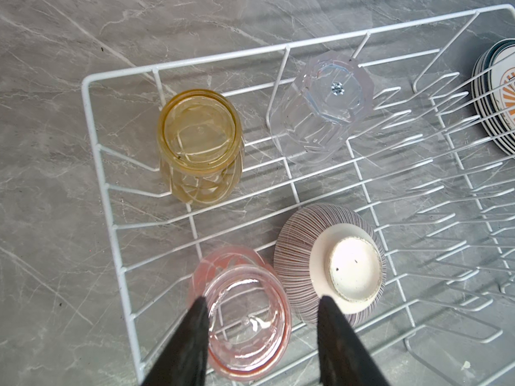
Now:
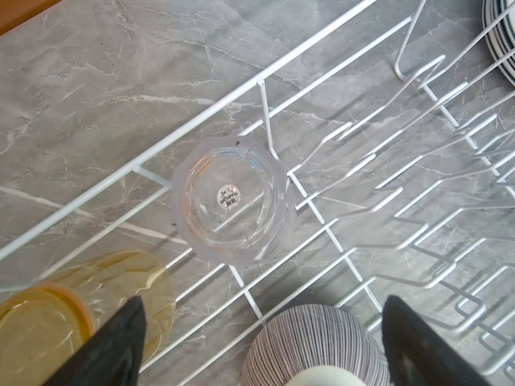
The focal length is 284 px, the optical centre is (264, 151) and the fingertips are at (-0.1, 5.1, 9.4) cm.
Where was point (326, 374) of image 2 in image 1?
[355, 228]
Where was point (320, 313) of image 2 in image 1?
[344, 208]
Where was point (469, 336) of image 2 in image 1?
[427, 266]
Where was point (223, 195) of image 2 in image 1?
[335, 86]
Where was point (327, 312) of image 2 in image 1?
[348, 209]
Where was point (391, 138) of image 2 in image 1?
[401, 123]
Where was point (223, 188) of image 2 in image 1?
[336, 82]
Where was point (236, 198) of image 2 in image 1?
[342, 91]
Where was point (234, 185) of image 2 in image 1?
[342, 84]
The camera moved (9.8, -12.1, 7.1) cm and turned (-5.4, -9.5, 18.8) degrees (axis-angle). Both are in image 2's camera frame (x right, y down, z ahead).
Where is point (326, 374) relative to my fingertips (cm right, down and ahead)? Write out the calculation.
Match in image 1: (355, 228)
Lens distortion: small
Without the rotation = (355, 228) rotated by (5.4, 9.5, -18.8) degrees = (425, 162)
Shift in y = 162 − 374 = -212 px
Pixels from centre = 162 − 151 = 11 px
Depth = (focal length × move down − pixels from centre × move ahead) ÷ shift = (284 × (-12.1) − 11 × 7.1) ÷ (-212) = (-3436.4 − 78.1) ÷ (-212) = -3514.5 ÷ (-212) = 16.6 cm
Right of the camera ≈ 3.7 cm
Down from the camera ≈ 12.2 cm
From the fingertips = (right, down, depth) − fingertips = (3.7, 12.2, 16.6) − (-0.1, 5.1, 9.4) = (3.8, 7.1, 7.2) cm
Is that point where the fingertips would close? no
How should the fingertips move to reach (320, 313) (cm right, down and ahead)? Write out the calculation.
Match in image 1: (344, 208)
Lens distortion: small
Without the rotation = (344, 208) rotated by (5.4, 9.5, -18.8) degrees = (407, 146)
Shift in y = 146 − 313 = -167 px
Pixels from centre = 146 − 151 = -5 px
Depth = (focal length × move down − pixels from centre × move ahead) ÷ shift = (284 × (-12.1) − (-5) × 7.1) ÷ (-167) = (-3436.4 − (-35.5)) ÷ (-167) = -3400.9 ÷ (-167) = 20.4 cm
Right of the camera ≈ 4.0 cm
Down from the camera ≈ 10.9 cm
From the fingertips = (right, down, depth) − fingertips = (4.0, 10.9, 20.4) − (-0.1, 5.1, 9.4) = (4.1, 5.8, 11.0) cm
Is that point where the fingertips would close? no
